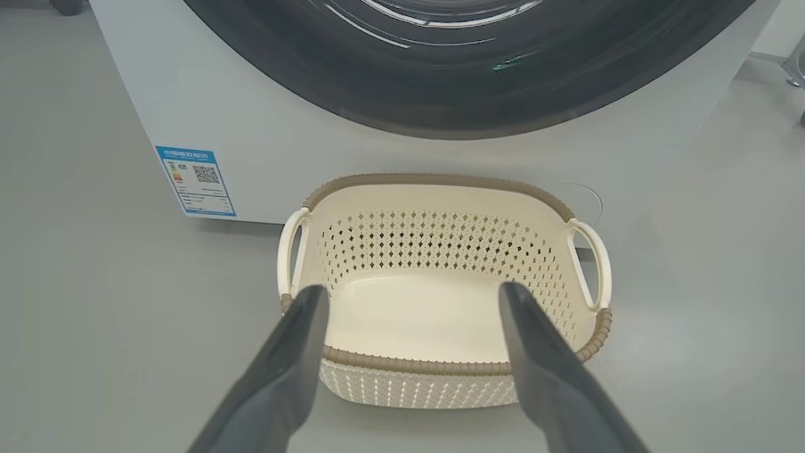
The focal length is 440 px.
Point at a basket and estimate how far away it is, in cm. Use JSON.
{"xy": [416, 240], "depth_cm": 42.6}
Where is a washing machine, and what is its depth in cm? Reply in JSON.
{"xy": [495, 42], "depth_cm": 29.5}
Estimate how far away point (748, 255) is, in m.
0.550
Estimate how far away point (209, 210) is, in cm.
45.0
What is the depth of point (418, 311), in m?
0.438
